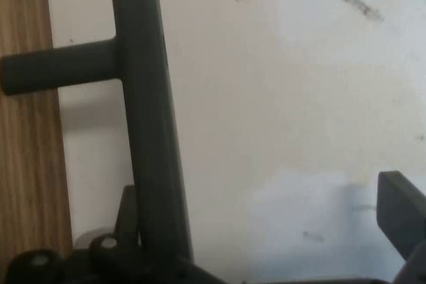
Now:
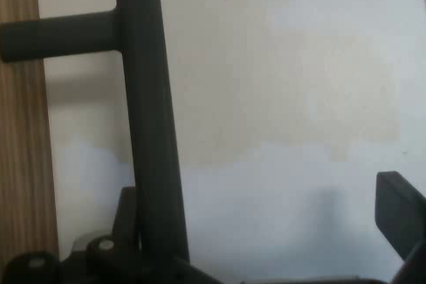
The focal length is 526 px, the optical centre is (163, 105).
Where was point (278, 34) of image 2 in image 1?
out of view
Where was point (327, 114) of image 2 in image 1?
out of view
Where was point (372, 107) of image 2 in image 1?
out of view
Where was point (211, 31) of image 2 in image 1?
out of view
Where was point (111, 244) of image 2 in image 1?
on the gripper
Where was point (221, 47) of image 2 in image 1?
out of view
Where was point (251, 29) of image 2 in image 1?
out of view
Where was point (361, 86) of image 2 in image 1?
out of view
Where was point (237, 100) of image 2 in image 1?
out of view
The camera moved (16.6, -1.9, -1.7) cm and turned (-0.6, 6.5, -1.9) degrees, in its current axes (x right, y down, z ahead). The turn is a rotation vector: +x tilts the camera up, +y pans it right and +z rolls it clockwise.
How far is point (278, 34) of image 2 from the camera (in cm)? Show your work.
Same point in image 1: out of view, so can't triangulate
Depth ≈ 24.5 cm
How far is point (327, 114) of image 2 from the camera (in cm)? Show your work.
Same point in image 1: out of view, so can't triangulate
Depth ≈ 23.9 cm
